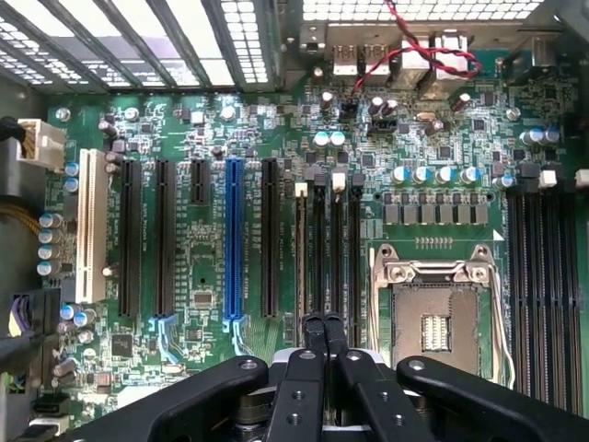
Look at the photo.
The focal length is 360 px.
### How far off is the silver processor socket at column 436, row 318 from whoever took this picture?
20.7 centimetres.

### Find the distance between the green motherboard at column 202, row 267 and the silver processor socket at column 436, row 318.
13.8 centimetres.

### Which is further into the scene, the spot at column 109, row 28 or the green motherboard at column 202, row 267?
The green motherboard at column 202, row 267.

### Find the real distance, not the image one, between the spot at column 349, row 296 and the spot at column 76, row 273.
15.2 centimetres.

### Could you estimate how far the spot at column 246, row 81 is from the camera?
20.3 centimetres.

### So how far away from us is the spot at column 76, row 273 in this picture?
19.7 centimetres.

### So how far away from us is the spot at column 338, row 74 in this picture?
20.1 centimetres.

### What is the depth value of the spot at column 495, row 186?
21.2 centimetres.

